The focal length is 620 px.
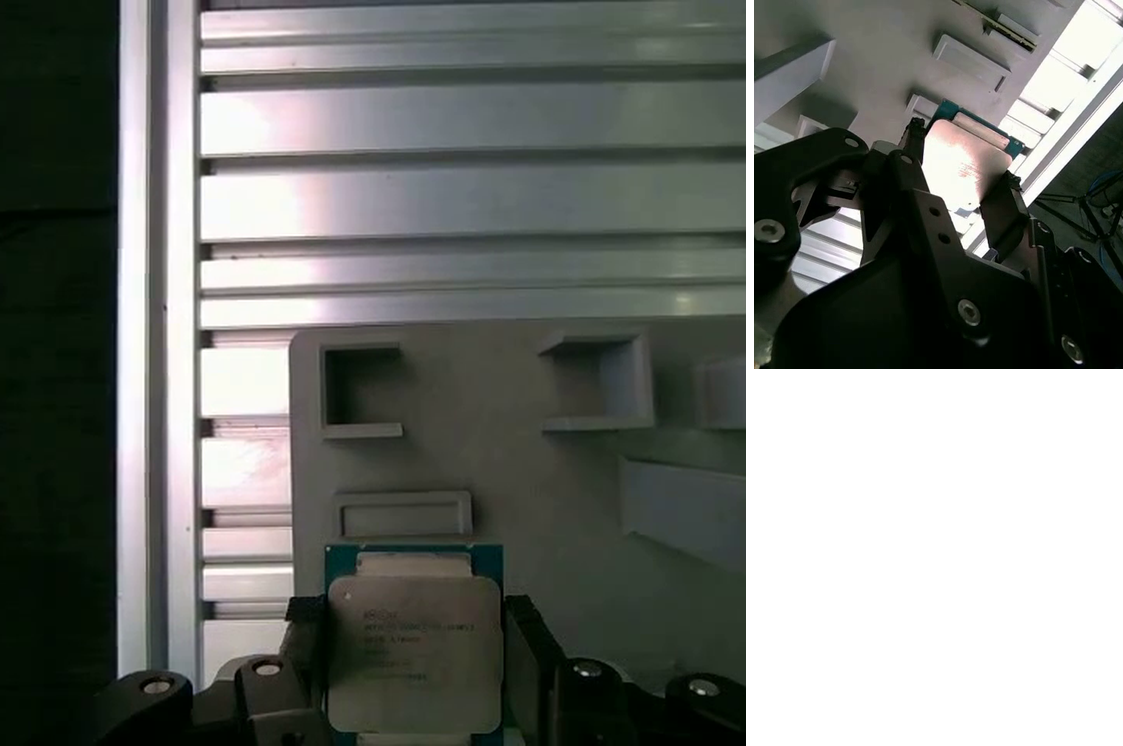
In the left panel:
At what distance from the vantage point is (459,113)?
11.18 inches

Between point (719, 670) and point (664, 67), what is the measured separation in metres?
0.271

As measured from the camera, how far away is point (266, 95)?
28.6 cm

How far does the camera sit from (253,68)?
0.288 metres

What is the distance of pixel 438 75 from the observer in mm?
287

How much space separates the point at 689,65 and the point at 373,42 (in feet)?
0.483

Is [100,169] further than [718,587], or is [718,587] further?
[100,169]

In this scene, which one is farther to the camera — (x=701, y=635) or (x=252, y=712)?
(x=701, y=635)

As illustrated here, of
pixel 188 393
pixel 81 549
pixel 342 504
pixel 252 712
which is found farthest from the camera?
pixel 81 549

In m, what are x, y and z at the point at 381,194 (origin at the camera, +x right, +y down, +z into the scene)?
(0.004, -0.081, 0.282)

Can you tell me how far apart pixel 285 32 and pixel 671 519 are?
269 mm

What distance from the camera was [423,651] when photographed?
0.487 feet

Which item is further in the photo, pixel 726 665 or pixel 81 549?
pixel 81 549

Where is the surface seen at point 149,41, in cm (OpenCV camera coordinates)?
(-10.4, -15.5, 28.7)

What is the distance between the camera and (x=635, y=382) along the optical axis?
0.757 ft

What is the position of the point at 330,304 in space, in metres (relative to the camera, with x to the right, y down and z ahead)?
(-0.019, -0.031, 0.279)

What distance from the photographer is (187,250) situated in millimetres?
281

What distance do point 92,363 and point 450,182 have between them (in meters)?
0.993

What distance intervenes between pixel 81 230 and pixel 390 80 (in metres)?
1.013

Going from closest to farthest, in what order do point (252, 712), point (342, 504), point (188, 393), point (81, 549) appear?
point (252, 712) → point (342, 504) → point (188, 393) → point (81, 549)

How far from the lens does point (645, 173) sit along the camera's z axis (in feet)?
0.921

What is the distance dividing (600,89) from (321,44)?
0.132 metres

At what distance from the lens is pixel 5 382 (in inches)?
43.88
